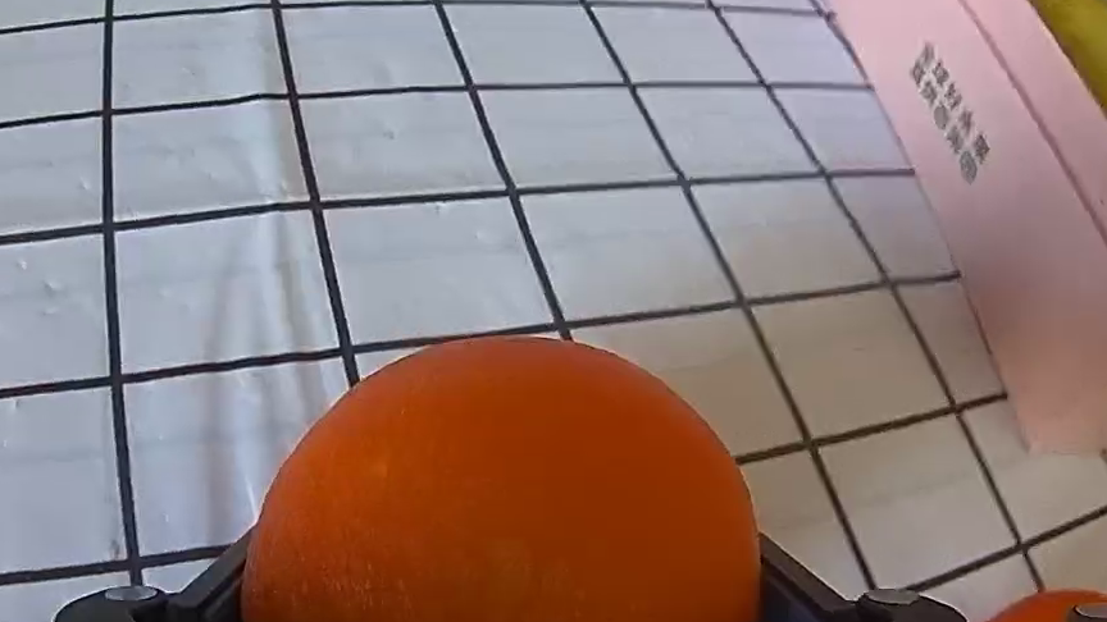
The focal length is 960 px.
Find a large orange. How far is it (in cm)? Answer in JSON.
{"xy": [501, 591], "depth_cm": 10.5}
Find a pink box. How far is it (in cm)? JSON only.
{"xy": [1106, 332], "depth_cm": 19.4}
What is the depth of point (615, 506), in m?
0.108
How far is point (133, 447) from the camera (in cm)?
17.2
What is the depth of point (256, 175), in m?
0.217
